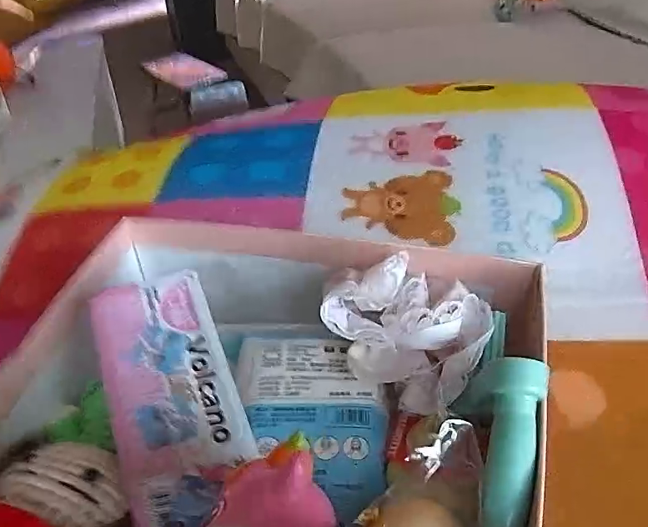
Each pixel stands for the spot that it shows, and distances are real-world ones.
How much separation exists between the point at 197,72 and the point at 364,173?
4.217ft

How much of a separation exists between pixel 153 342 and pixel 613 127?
34.0cm

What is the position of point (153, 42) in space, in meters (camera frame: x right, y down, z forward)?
(-0.734, -1.035, 2.643)

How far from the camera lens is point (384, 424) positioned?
22.1cm

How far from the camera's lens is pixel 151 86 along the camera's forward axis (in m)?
1.66

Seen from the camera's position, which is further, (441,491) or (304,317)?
(304,317)

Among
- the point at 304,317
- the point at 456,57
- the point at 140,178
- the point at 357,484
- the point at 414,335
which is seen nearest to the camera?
the point at 357,484

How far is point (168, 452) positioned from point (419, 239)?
206mm

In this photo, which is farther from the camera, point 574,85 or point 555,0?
point 555,0

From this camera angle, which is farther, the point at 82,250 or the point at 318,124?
the point at 318,124

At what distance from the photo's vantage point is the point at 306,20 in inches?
47.38

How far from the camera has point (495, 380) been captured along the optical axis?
0.19m

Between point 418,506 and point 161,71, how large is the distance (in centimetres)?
161.8

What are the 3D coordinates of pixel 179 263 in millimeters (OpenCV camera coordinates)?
(-68, -1, 292)

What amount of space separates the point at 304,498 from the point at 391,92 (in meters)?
0.40

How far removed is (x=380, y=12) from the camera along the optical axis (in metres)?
1.19

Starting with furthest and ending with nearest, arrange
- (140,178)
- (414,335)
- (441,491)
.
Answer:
1. (140,178)
2. (414,335)
3. (441,491)

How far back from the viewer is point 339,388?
0.23 metres

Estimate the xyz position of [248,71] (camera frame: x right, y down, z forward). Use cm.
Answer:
(-19.3, -53.1, 163.9)

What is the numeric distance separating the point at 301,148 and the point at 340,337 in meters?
0.20

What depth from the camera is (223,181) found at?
402mm

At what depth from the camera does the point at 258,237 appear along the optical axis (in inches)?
11.02

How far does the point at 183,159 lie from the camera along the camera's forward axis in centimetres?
42.6
